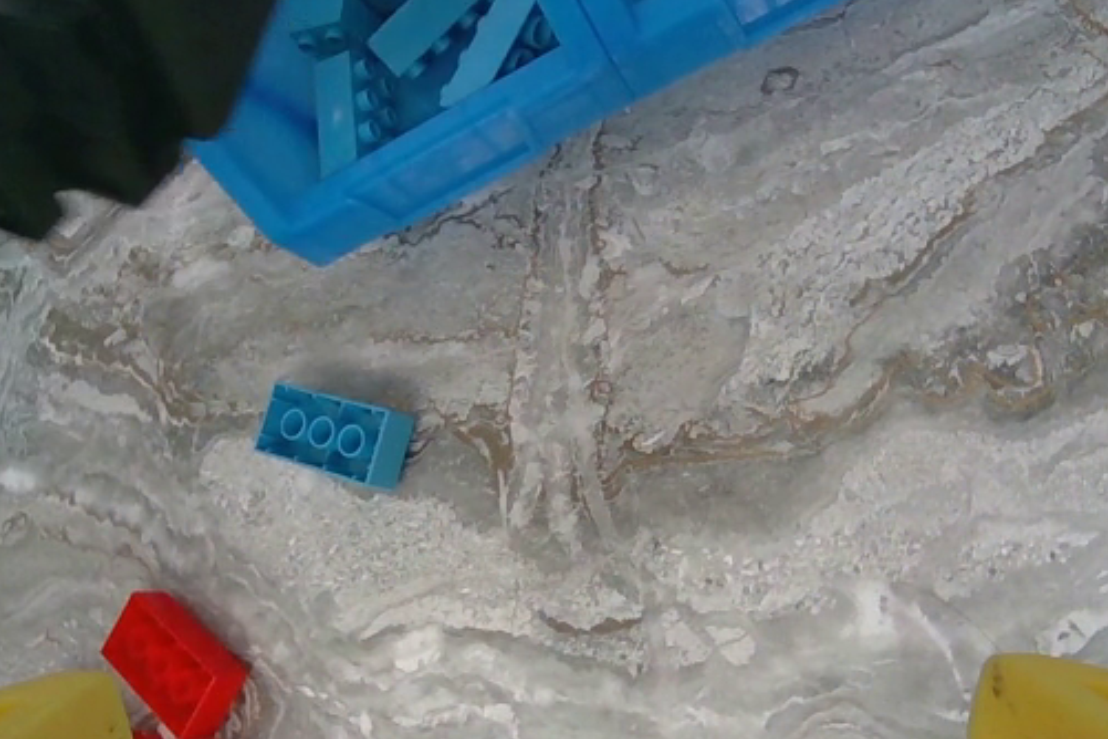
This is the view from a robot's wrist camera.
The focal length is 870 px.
estimated width of the studs-up red lego at [162, 651]: 1.5 in
lens-to-studs-up red lego at [162, 651] distance: 14.5 in
